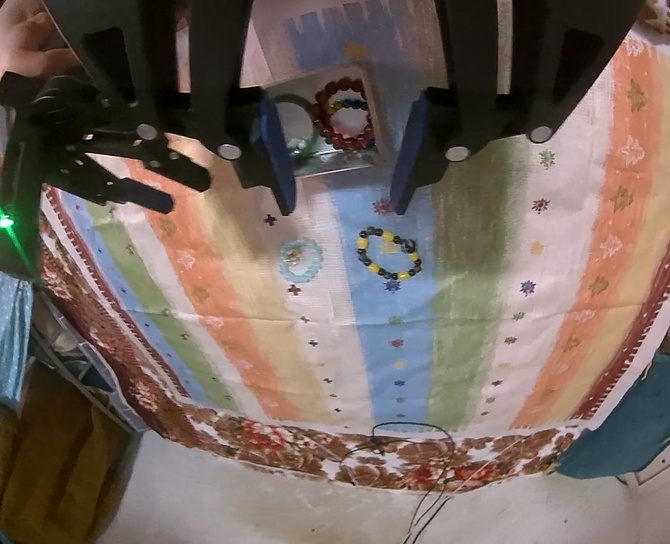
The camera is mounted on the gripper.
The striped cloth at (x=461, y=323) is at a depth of 389mm.
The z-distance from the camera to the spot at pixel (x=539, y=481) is 591mm.
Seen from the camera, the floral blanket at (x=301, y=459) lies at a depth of 783mm.
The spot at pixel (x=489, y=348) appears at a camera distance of 404mm.
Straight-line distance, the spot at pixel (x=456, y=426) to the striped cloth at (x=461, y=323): 352mm.
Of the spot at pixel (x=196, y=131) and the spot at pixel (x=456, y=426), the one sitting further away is the spot at pixel (x=456, y=426).
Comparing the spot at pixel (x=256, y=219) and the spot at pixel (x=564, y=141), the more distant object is the spot at pixel (x=256, y=219).
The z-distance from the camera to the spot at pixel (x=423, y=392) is 506mm.
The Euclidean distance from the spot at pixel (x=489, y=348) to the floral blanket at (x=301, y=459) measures 707mm.
